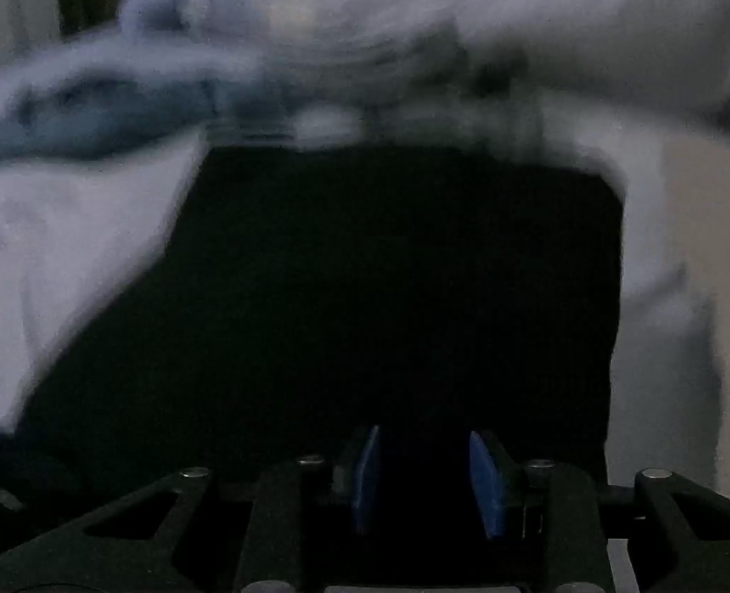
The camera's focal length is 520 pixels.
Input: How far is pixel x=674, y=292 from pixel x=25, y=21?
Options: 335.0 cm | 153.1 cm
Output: 153.1 cm
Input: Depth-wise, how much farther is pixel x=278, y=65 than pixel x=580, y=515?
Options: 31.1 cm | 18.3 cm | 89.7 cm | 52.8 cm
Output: 52.8 cm
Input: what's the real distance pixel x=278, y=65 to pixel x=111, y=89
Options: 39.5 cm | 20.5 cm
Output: 20.5 cm
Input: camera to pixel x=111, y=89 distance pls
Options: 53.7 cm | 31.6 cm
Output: 53.7 cm
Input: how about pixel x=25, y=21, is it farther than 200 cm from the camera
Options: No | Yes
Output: No
